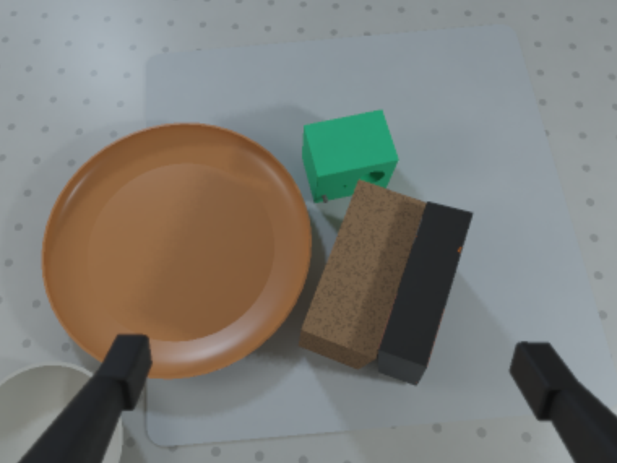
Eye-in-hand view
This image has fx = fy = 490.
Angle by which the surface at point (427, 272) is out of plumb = 79°
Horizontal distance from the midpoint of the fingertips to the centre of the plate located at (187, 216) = 16.2 cm
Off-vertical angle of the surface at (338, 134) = 90°
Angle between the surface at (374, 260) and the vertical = 90°
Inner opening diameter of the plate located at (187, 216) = 22.5 cm
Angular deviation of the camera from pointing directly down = 21°
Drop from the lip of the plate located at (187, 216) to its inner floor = 2.0 cm
